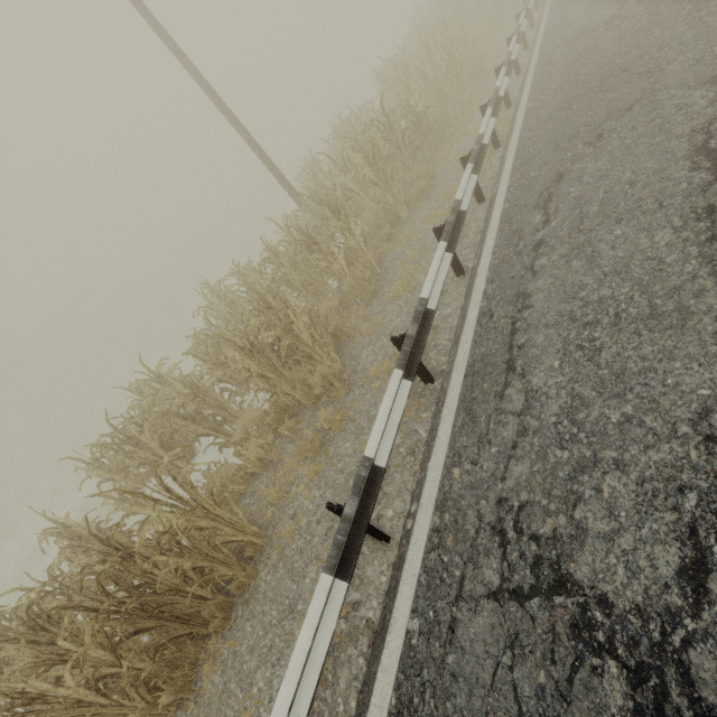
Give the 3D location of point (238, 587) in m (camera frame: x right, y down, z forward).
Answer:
(-1.41, 2.69, 4.21)

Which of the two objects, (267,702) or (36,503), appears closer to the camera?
(267,702)

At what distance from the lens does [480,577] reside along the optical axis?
2.79 m

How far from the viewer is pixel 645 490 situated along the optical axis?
2.51 metres

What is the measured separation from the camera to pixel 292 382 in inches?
220

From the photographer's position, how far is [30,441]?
18.9m

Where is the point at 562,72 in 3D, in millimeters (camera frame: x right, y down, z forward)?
(4444, -6222, 7793)

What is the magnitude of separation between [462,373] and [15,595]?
1194 cm

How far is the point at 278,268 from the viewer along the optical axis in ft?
24.8

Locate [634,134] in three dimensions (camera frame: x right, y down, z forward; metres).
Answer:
(3.86, -3.12, 5.01)

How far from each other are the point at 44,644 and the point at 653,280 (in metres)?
7.07

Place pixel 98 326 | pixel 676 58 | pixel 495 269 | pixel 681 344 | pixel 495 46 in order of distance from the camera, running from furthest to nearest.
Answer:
pixel 98 326, pixel 495 46, pixel 676 58, pixel 495 269, pixel 681 344

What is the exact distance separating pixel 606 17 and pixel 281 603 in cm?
1309

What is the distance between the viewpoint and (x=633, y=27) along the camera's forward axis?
23.3ft

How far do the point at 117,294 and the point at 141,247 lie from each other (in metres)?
27.6

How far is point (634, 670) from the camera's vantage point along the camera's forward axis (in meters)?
2.04

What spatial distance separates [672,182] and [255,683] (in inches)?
272

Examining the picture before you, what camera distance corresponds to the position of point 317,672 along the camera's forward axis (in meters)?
2.47

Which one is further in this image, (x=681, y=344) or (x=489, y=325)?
(x=489, y=325)

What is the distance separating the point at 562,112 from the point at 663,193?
377 cm

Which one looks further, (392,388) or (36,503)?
(36,503)

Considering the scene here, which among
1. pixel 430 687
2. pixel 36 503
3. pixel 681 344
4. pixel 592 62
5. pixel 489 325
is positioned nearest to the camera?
pixel 430 687
